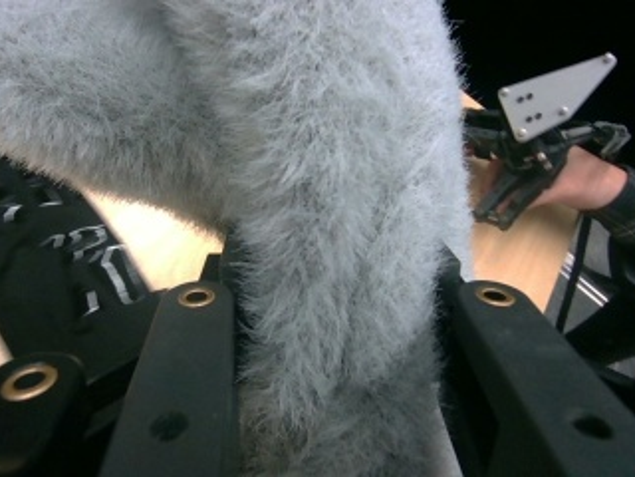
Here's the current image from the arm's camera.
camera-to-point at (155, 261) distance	0.33 m
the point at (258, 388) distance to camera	0.08 m
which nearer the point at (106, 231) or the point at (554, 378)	The point at (554, 378)
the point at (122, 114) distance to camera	0.09 m
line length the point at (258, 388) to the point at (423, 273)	0.04 m
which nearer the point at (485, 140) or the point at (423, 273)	The point at (423, 273)
